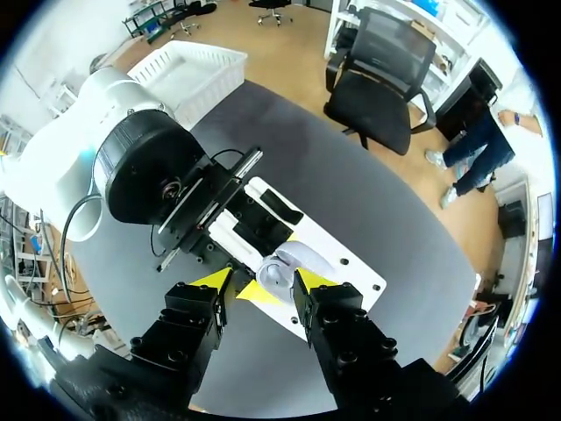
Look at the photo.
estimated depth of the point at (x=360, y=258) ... 0.27 m.
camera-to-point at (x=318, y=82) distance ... 1.31 m.
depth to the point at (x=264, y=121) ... 0.34 m.
